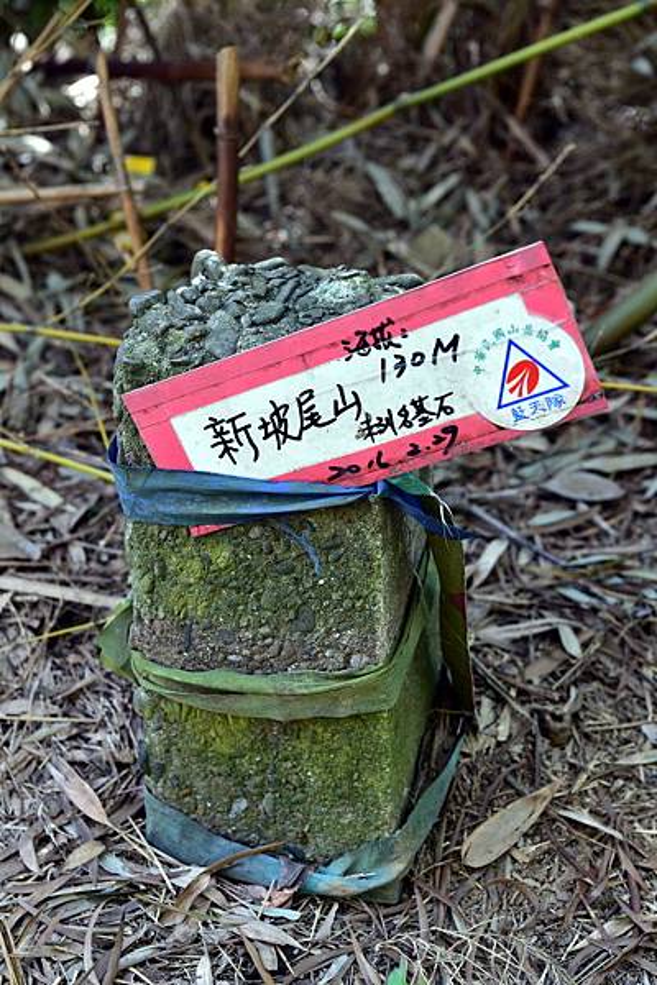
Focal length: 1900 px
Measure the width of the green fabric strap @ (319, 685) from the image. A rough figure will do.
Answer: Around 23mm.
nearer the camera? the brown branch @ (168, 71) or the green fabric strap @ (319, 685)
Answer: The green fabric strap.
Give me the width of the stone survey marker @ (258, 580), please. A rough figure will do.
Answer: Around 176mm.
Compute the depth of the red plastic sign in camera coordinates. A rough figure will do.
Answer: Around 936mm.
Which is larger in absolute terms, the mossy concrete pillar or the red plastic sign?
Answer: The mossy concrete pillar.
